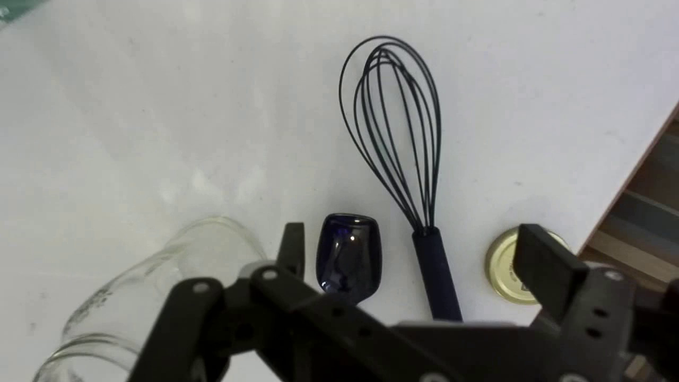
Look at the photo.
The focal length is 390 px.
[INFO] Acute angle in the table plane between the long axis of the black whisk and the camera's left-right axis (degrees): 71
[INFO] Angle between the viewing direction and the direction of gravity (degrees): 12
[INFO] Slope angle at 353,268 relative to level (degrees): 9
